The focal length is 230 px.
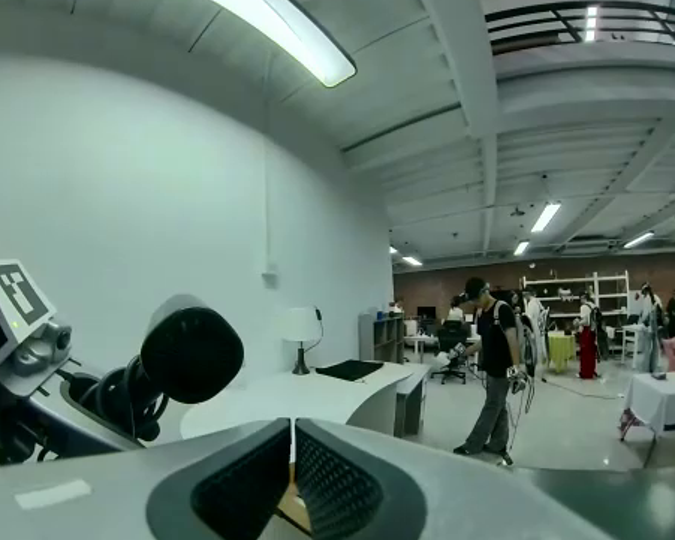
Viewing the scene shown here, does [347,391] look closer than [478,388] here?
Yes

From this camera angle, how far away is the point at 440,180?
266.2 centimetres

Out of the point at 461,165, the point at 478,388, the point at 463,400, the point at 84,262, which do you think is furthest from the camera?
the point at 478,388

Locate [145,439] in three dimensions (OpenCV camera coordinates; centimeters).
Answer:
(-16.6, 14.7, 12.0)

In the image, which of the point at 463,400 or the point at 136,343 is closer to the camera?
the point at 136,343

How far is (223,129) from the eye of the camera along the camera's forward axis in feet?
3.319

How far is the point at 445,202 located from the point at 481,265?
9.125 ft

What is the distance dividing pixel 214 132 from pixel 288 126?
636mm

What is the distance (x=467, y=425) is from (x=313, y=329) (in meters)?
2.276

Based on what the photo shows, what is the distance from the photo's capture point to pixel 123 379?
0.117m

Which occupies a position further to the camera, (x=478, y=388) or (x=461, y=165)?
(x=478, y=388)

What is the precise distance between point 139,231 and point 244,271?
0.483 meters

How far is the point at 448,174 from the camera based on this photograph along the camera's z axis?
254.5 centimetres

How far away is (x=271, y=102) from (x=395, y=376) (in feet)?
5.981

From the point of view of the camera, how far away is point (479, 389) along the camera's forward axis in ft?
9.761

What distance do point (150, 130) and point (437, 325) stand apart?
4.531 m

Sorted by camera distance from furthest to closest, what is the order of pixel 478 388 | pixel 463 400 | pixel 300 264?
pixel 478 388 > pixel 463 400 > pixel 300 264

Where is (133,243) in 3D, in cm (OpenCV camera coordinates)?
(-70.0, -12.6, 61.0)

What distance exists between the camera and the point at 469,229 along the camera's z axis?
423.2cm

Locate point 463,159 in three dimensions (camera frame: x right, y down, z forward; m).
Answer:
(1.328, -1.174, 2.256)

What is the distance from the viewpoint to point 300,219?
1.408 m

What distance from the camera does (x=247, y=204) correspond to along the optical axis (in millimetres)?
1078

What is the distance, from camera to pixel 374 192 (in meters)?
2.591
